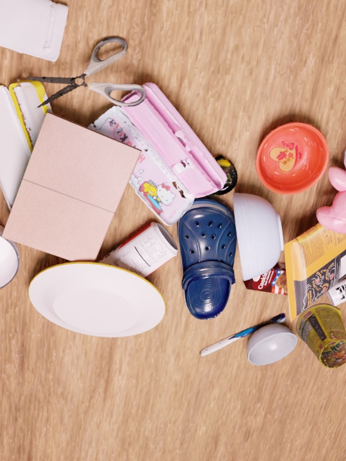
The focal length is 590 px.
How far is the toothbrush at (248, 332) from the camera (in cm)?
118.0
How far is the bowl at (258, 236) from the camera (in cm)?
99.5
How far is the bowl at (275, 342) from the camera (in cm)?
117.7
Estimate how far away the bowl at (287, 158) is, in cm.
100.7
